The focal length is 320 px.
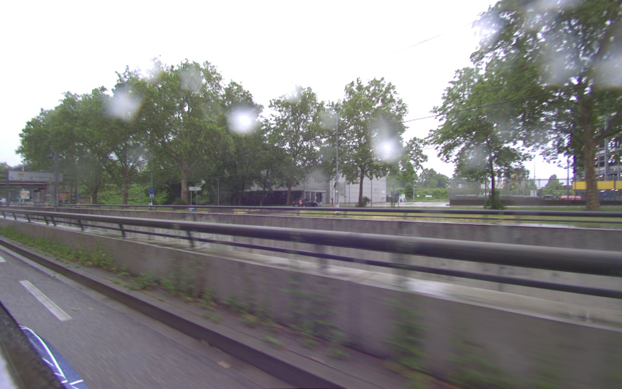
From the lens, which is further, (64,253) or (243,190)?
(243,190)

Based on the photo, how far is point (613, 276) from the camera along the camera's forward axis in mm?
7430

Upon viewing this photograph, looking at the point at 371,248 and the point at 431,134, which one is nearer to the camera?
the point at 371,248

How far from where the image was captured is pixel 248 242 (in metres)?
15.4

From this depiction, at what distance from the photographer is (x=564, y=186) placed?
3866 cm

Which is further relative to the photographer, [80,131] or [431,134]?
[80,131]

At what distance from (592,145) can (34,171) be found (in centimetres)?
9605

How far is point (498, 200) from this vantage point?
3383cm

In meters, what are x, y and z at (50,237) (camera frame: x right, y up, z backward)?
(-6.96, -1.17, -8.78)

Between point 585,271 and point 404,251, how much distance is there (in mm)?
4479

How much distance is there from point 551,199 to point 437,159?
16.6 meters

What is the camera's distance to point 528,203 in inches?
1622

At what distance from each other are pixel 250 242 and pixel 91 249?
8.92m

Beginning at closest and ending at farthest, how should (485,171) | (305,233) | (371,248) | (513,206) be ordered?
(371,248), (305,233), (485,171), (513,206)

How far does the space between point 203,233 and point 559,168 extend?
32727mm

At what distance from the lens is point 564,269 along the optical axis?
313 inches

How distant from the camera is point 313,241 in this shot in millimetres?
12919

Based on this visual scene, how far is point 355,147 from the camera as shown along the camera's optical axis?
39.5 metres

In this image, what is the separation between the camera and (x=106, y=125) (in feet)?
128

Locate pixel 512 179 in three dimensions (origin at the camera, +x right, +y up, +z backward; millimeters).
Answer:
(22046, 1408, -34503)

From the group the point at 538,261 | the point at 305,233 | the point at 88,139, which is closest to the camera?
the point at 538,261

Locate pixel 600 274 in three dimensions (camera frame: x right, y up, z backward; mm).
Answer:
(6865, -1841, -7531)

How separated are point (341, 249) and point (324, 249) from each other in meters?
0.82
